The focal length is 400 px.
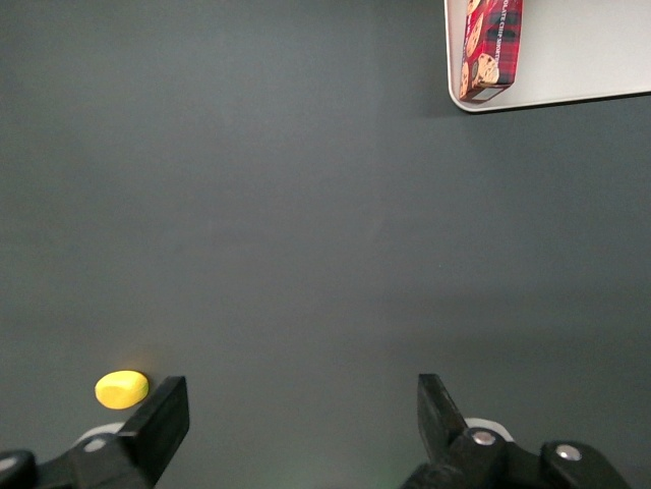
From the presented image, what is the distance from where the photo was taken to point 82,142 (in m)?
0.593

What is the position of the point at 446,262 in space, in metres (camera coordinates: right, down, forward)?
(0.166, 0.018, 0.557)

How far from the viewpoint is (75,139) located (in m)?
0.593

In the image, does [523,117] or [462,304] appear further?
[462,304]

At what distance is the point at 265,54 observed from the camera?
0.540m

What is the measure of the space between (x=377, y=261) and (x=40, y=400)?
2.069ft

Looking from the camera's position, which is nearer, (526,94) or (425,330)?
(526,94)

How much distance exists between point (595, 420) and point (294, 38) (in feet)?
2.257

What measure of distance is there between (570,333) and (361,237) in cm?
32.3

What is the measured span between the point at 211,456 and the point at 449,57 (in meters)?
0.709

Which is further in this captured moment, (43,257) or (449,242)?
(43,257)

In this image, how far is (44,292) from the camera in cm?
64.4

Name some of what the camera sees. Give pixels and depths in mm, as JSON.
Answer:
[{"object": "tray", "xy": [580, 51], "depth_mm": 492}, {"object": "box", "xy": [491, 45], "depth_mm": 432}]

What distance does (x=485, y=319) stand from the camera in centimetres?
56.4

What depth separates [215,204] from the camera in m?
0.584

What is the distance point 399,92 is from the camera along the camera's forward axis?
527 millimetres

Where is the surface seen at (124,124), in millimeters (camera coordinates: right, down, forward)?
(-302, -185, 581)

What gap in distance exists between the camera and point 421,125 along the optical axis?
1.742 ft
